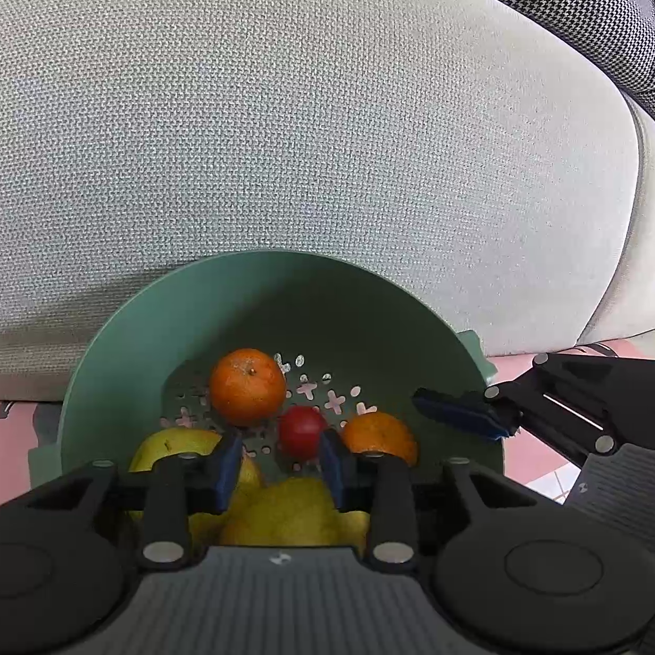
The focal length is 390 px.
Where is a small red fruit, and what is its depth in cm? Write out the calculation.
Position in the image: (301, 428)
Edges: (287, 458), (314, 407)
Size in the image = √((314 - 287)² + (458 - 407)²) = 58 px
Physical size ≈ 3.2 cm
Depth = focal length · physical size / size in the image = 390 · 3.2 / 58 = 21.5 cm
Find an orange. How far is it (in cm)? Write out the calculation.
Position in the image: (247, 386)
Edges: (247, 348), (247, 427)
Size in the image = 427 - 348 = 79 px
Physical size ≈ 4.4 cm
Depth = focal length · physical size / size in the image = 390 · 4.4 / 79 = 21.7 cm
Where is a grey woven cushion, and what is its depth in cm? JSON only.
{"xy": [251, 153], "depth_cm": 17.8}
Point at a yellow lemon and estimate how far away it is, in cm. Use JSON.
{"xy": [288, 512], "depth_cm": 12.7}
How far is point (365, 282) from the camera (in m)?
0.210
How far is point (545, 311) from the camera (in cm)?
31.1
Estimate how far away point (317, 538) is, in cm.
11.8
